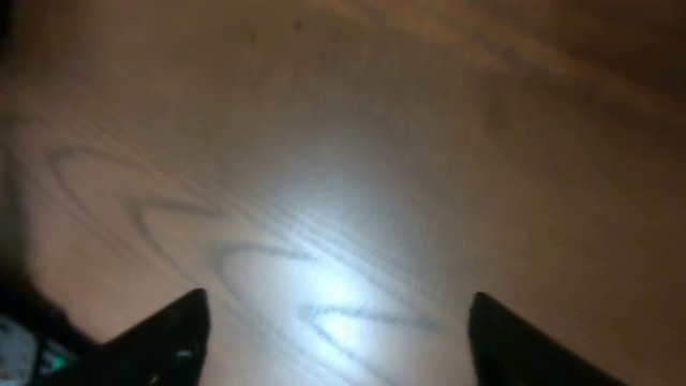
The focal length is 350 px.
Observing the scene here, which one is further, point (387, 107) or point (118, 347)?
point (387, 107)

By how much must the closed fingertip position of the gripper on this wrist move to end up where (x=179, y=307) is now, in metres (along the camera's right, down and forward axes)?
(-0.037, -0.008, -0.015)

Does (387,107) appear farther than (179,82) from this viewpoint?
No

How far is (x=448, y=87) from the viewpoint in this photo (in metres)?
0.232

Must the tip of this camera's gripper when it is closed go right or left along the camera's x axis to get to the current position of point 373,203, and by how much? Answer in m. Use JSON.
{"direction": "right", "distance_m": 0.025}

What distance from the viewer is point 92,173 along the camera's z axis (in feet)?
1.104

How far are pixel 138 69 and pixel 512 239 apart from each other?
0.334 metres

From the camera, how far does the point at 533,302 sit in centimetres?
23.2

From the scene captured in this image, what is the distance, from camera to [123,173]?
0.324 m

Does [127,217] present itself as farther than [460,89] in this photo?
Yes

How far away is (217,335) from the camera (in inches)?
12.38

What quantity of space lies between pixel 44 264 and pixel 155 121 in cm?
22.1

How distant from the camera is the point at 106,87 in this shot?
31.9 centimetres

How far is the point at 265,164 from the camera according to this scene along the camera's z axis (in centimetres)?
27.9

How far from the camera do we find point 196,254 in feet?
1.018

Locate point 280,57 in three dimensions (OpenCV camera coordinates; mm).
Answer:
(-45, -102, 265)

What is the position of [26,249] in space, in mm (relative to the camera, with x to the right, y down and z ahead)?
(-345, 64, 379)

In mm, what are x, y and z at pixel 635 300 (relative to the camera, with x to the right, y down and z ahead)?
(184, 68, 215)

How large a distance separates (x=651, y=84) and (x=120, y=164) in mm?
408

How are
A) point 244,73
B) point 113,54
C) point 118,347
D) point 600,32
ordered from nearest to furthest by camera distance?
point 118,347 < point 600,32 < point 244,73 < point 113,54

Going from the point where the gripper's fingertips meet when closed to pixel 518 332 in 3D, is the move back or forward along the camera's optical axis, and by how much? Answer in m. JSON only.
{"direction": "back", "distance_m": 0.024}

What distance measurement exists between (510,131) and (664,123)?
0.267 ft

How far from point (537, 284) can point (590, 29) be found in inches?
6.36

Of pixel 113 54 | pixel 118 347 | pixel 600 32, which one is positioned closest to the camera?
pixel 118 347

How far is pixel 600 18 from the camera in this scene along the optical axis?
8.00 inches

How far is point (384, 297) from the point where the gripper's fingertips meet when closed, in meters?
0.178

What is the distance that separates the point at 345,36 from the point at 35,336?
1.382ft
